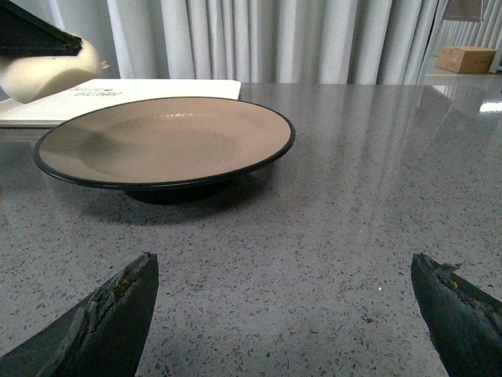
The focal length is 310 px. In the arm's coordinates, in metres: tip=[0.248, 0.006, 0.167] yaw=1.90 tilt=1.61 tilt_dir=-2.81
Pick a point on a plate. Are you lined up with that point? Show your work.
Plate: at (178, 141)
Spot straight below the gripper: below the picture
Error right in the picture ≈ -0.090 m
Error up in the picture ≈ 0.246 m
Picture right, in the arm's axes = (cos(yaw), sin(yaw)) = (cos(1.90), sin(1.90)) = (-0.323, 0.946)
Picture up, in the arm's axes = (-sin(yaw), cos(yaw)) = (-0.946, -0.323)
Move = error right × picture right + error up × picture up = -0.090 × (-0.323, 0.946) + 0.246 × (-0.946, -0.323) = (-0.204, -0.165) m
Goal = tip + move = (0.248, 0.006) + (-0.204, -0.165) = (0.044, -0.159) m
Length of the move = √((-0.204)² + (-0.165)²) = 0.262 m
Lined up (within 0.02 m)? 0.262 ≥ 0.02, so no
